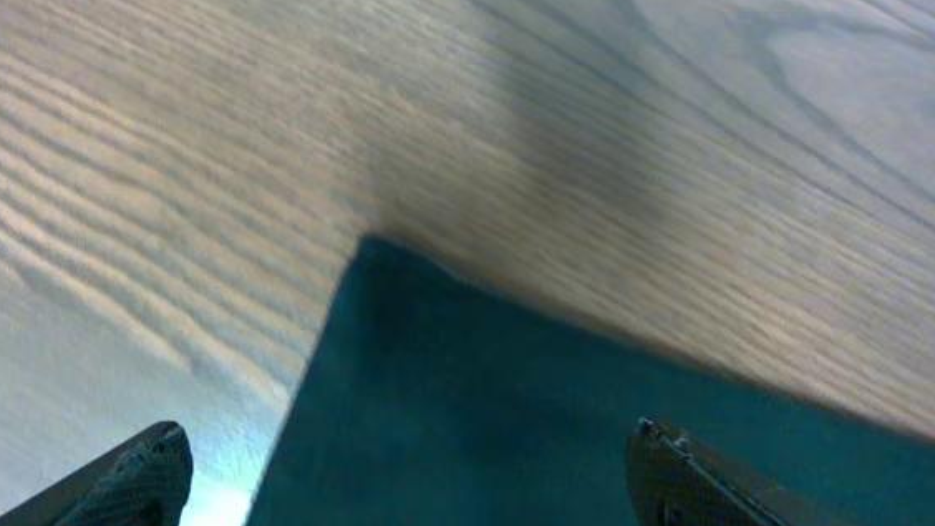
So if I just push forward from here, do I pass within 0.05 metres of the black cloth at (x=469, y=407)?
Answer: no
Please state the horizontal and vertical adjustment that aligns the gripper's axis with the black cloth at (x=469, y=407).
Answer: right by 0.024 metres; down by 0.074 metres
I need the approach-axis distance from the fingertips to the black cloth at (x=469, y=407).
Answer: 0.094 metres
